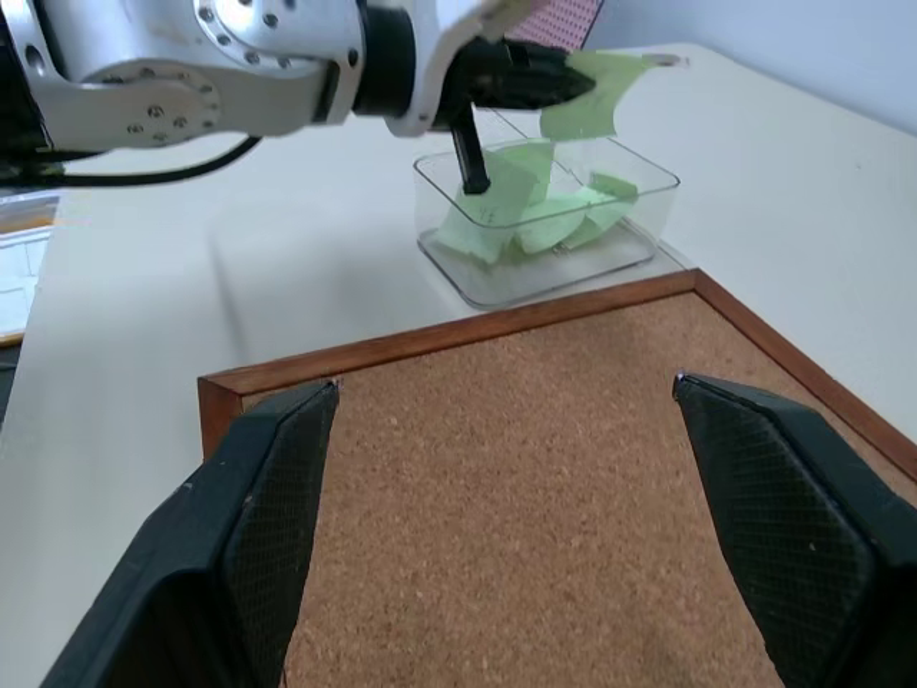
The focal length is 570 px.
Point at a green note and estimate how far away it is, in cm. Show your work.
Pixel: (602, 89)
Edge pixels: (563, 139), (619, 53)
Size in pixels = √((619 - 563)² + (139 - 53)²) = 103 px
Physical size ≈ 6.3 cm
Depth = focal length × physical size / size in pixels = 570 × 6.3 / 103 = 34.9 cm
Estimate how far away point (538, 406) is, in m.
0.260
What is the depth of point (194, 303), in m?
0.334
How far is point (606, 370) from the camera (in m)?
0.279
